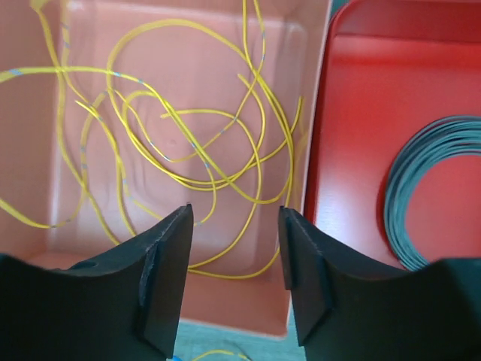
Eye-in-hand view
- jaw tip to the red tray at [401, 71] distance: 0.162 meters.
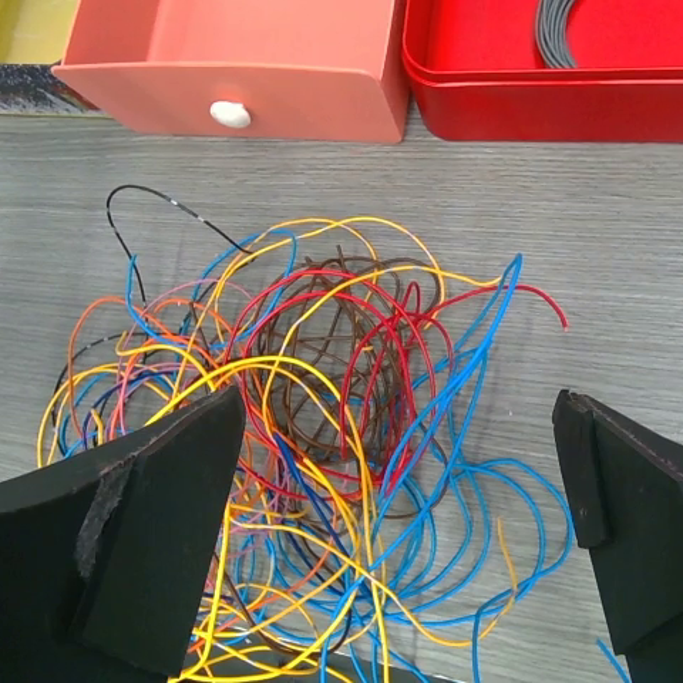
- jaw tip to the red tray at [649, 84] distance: 0.195 meters.
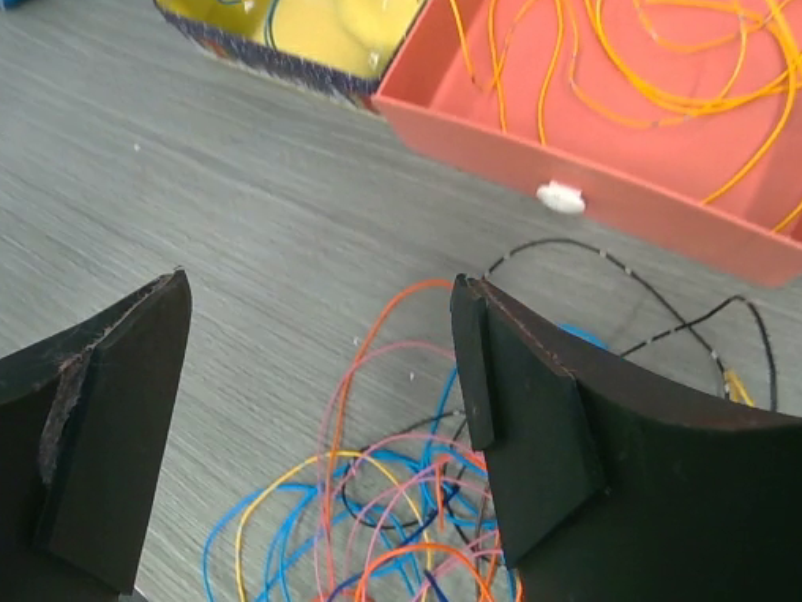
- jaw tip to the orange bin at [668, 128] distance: 0.229 meters.
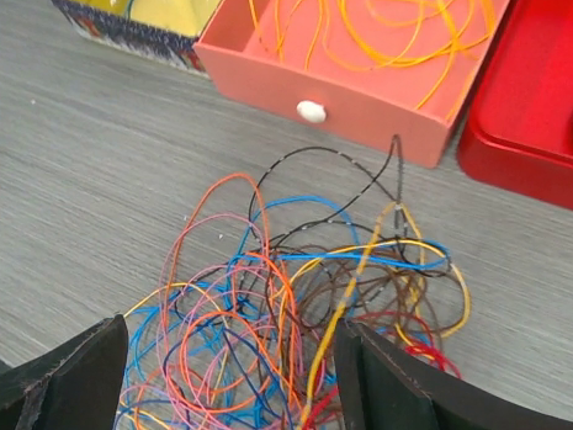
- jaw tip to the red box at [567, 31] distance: 0.352 meters.
